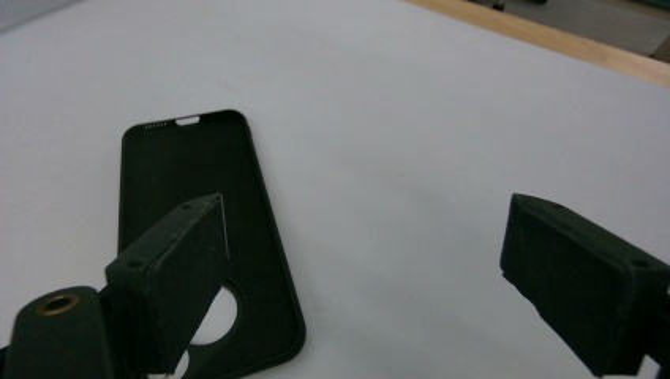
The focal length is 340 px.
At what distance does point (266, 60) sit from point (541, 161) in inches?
8.96

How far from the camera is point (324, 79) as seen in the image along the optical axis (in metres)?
0.281

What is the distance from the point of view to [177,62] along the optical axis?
0.283 m

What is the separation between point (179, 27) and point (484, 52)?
28.3cm

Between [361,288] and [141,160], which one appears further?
[141,160]

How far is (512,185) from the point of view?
0.224 metres

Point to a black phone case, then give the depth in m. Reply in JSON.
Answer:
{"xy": [180, 166], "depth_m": 0.215}

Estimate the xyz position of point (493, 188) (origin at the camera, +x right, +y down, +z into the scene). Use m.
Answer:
(0.103, 0.000, 0.222)

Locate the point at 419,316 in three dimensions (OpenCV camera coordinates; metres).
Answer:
(0.042, 0.063, 0.170)

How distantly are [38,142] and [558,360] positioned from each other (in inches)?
12.76

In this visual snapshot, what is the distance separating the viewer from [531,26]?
39.9 centimetres

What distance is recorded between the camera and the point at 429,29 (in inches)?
13.30

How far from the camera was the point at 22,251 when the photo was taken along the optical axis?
0.581 ft

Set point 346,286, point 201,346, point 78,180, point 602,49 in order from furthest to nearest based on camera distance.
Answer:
1. point 602,49
2. point 78,180
3. point 346,286
4. point 201,346

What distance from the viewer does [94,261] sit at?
0.579 feet

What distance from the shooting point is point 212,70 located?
27.9cm

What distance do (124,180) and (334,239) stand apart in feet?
0.431

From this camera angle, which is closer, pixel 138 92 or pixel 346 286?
pixel 346 286
